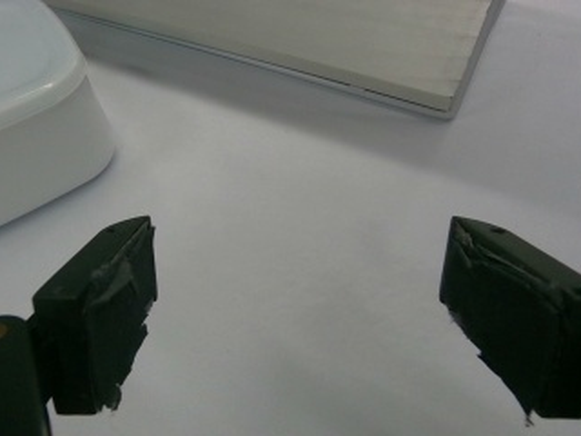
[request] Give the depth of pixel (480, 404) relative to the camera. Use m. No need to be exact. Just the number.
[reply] 0.15
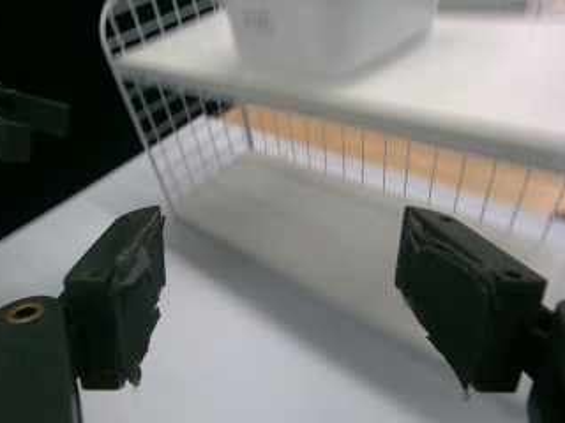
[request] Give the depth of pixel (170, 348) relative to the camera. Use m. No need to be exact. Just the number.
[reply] 0.34
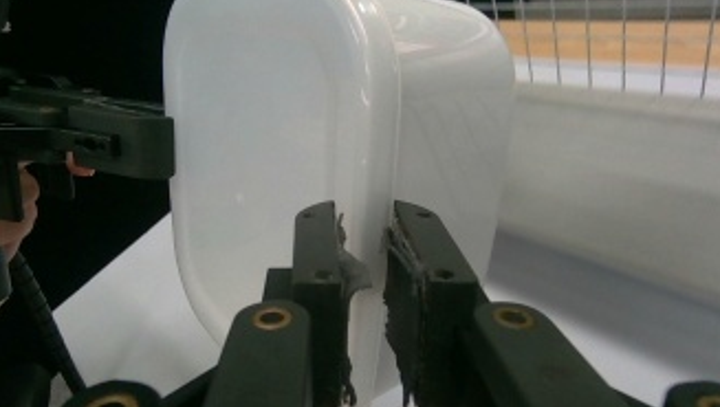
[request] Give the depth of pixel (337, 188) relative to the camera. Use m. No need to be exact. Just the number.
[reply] 0.11
